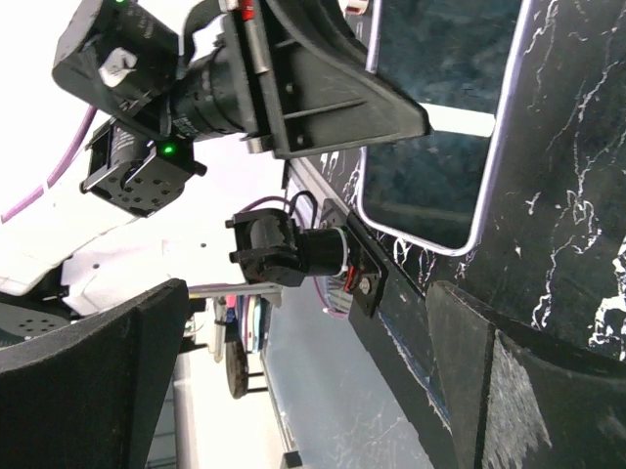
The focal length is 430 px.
The estimated depth of point x=196, y=171 from the camera is 0.341 metres.
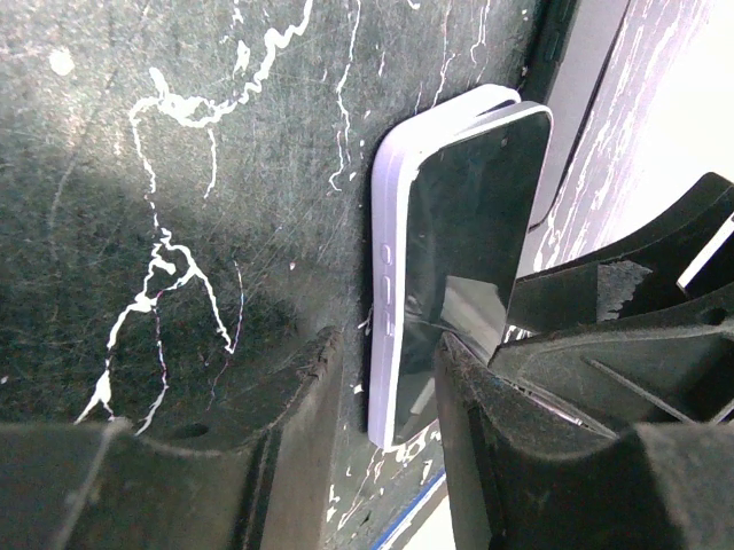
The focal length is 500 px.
The estimated depth of point x=673, y=455 from the camera is 0.031 metres.
